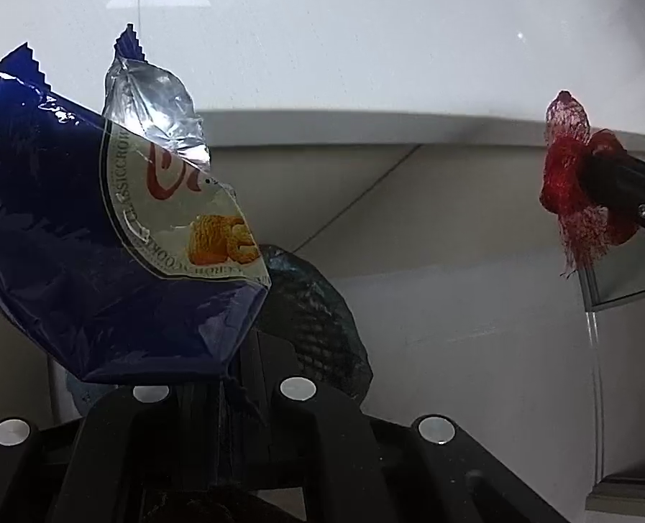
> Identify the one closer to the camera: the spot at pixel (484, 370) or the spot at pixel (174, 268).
The spot at pixel (174, 268)
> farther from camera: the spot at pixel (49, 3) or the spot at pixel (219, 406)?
The spot at pixel (49, 3)
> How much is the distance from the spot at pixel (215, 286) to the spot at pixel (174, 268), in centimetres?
0.9 centimetres
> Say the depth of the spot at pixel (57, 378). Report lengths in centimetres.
79.8 centimetres
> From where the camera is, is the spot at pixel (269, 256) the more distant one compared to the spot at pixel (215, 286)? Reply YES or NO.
YES
